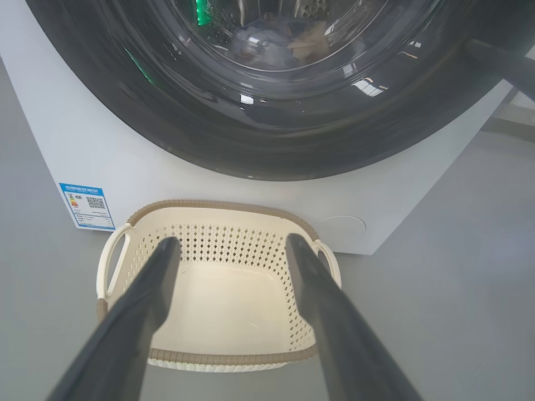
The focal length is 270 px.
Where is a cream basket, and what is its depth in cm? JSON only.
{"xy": [234, 329], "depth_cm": 42.3}
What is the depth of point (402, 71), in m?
0.27
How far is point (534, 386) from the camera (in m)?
0.40
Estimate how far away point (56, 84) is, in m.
0.30
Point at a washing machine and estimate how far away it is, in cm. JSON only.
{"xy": [229, 120], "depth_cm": 30.2}
